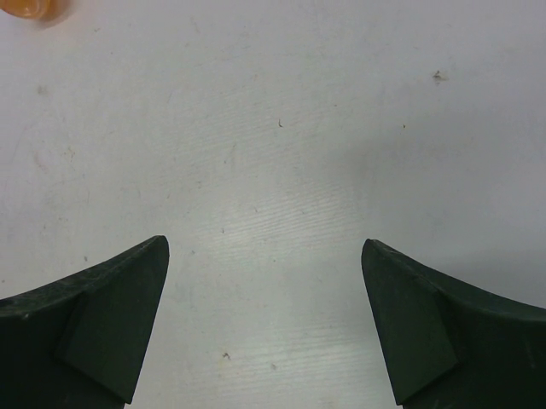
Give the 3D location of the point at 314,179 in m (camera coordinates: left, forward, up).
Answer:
(-0.039, 0.306, 0.022)

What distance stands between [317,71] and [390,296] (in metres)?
0.257

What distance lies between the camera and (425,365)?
90mm

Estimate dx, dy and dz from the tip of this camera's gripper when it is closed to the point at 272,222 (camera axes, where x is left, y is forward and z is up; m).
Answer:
(-0.004, 0.163, 0.001)

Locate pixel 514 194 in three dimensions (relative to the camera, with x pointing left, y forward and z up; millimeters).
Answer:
(-191, 261, 7)

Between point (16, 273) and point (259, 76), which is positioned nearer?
point (259, 76)

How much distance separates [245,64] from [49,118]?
25.5 centimetres

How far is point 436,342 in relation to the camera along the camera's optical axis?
0.275 ft

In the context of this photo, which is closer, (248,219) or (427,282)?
(427,282)

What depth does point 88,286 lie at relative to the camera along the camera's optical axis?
0.287ft

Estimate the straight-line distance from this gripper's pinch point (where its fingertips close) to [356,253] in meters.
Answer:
0.161

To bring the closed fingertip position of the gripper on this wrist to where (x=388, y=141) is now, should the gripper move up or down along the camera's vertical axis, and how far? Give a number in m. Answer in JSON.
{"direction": "up", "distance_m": 0.072}

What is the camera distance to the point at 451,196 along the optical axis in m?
0.273

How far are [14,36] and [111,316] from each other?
516 millimetres

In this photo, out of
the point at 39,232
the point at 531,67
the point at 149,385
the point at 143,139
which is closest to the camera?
the point at 531,67

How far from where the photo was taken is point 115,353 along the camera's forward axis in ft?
0.322

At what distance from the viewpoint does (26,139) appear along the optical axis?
412 millimetres

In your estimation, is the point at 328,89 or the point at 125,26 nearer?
the point at 328,89

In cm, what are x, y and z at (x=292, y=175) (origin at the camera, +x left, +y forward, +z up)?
(-1.9, 31.2, 2.6)

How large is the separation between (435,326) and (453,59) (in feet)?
0.915

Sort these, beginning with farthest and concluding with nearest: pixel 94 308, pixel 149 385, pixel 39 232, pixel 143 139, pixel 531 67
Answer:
pixel 39 232
pixel 143 139
pixel 149 385
pixel 531 67
pixel 94 308

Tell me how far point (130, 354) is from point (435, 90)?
0.296 m

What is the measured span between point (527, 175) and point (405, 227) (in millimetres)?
100

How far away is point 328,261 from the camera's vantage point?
0.294m

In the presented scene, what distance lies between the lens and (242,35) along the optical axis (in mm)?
345

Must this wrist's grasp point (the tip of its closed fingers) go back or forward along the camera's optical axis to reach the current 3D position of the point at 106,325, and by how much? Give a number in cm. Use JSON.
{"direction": "back", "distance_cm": 5.7}

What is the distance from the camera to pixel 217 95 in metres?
0.345
